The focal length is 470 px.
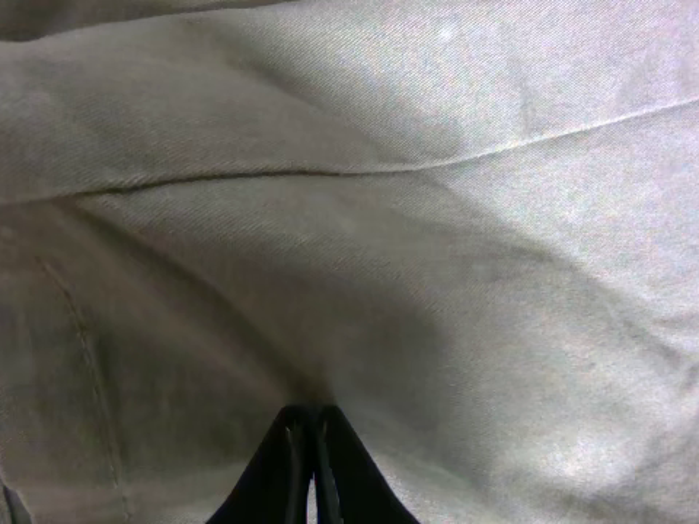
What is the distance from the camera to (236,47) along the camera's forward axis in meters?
0.09

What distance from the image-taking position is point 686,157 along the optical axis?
0.12 m

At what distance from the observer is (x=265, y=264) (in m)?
0.09

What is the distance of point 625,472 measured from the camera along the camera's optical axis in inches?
4.70

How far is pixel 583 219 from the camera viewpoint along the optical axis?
11.3 cm

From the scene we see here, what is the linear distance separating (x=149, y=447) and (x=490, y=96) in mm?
103

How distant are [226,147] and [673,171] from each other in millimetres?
104

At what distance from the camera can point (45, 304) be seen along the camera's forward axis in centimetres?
8.8

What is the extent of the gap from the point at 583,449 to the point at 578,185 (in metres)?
0.06

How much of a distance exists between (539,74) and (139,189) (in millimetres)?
88

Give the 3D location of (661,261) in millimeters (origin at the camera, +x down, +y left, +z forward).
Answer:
(0, -75, 119)

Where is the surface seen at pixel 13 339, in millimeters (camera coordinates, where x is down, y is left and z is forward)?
(15, 65, 86)

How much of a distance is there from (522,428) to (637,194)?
61 millimetres

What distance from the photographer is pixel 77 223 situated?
0.285 feet

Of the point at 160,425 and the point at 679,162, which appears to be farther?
the point at 679,162

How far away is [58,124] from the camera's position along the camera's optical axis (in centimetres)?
8.4

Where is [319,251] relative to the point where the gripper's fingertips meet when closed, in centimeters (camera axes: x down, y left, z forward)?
(-3.6, -0.2, 0.3)

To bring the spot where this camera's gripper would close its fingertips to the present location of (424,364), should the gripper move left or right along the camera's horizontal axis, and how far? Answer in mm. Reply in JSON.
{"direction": "right", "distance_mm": 25}

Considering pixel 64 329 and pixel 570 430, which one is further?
pixel 570 430

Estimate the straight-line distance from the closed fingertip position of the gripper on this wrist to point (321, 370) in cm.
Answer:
1.2

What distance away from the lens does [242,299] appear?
9.5 cm

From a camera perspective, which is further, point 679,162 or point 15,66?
point 679,162

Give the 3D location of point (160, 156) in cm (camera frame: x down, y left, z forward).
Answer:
(-2.0, 3.7, 8.9)

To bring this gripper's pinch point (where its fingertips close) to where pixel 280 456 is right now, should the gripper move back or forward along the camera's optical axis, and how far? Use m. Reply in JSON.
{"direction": "back", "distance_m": 0.024}

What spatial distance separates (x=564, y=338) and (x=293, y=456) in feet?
0.24
